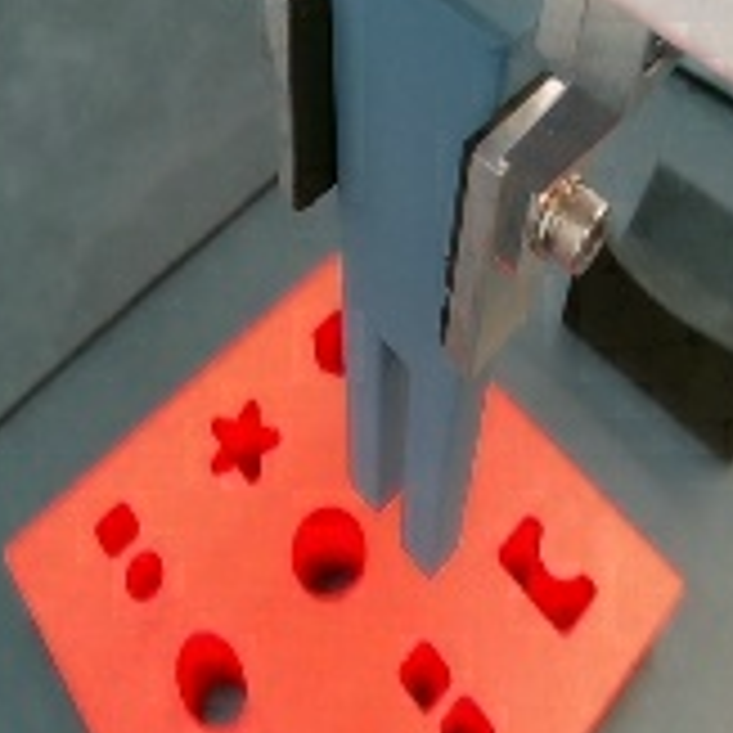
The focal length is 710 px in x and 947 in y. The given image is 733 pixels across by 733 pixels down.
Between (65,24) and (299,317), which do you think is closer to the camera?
(299,317)

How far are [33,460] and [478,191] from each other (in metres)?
0.378

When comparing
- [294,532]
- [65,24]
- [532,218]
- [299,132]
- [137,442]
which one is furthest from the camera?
[65,24]

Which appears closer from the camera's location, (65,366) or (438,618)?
(438,618)

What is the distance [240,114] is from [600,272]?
26.0 cm

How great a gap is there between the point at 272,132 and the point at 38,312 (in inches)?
7.43

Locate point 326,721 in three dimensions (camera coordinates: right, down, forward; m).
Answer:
(-0.017, 0.114, 0.297)

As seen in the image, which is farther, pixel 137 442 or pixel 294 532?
pixel 137 442

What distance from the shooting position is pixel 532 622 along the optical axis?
0.316 metres

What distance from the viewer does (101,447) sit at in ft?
1.379

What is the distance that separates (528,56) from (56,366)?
400 mm

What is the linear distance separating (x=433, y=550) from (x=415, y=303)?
0.074 m

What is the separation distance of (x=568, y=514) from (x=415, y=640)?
89mm

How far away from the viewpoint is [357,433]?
21.8cm

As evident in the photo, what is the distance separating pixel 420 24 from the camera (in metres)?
0.121

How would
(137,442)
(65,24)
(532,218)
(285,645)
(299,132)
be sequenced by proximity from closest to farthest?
(532,218)
(299,132)
(285,645)
(137,442)
(65,24)

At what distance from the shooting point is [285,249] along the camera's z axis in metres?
0.494

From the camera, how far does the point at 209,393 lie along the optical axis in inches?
14.80

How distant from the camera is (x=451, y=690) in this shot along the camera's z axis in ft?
0.993

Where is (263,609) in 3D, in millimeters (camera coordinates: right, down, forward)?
(-47, 84, 320)

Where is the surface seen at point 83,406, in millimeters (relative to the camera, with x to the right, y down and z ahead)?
(-177, 19, 434)

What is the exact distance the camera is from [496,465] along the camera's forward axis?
35.4 cm

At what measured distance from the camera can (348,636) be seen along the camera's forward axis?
1.030ft
